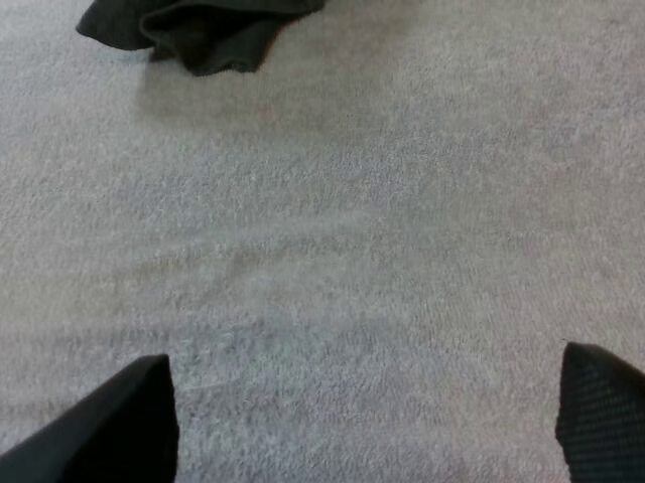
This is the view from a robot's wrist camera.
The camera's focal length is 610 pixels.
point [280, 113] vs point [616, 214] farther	Point [280, 113].
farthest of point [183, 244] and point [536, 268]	Point [183, 244].
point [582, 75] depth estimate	0.375 meters.
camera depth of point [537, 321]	0.289 meters.
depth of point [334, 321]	0.315 meters.
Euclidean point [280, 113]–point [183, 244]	0.117 meters.
